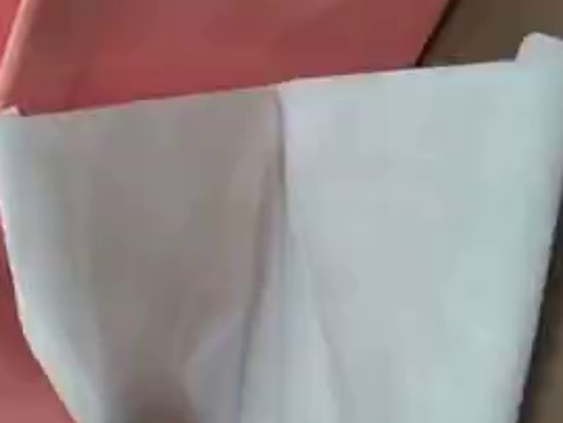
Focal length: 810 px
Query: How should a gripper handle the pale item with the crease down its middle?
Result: Grip an edge gently, without tearing it.
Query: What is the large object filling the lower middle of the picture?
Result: A creased white sheet
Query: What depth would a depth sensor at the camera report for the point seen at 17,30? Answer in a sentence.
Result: The image puts the point seen at 17,30 at a depth of 137 millimeters.
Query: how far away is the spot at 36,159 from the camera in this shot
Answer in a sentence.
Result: Along the camera's viewing axis, the spot at 36,159 is 133 millimeters out.
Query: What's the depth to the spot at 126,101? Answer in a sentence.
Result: In this image, the depth of the spot at 126,101 is roughly 158 millimeters.
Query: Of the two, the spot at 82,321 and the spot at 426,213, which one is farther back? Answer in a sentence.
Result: Between the spot at 82,321 and the spot at 426,213, the object deeper in the scene is the spot at 426,213.
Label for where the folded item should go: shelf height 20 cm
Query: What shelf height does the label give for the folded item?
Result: The label gives a shelf height of 20 cm.
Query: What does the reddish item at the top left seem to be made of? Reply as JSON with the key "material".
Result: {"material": "fabric or paper"}
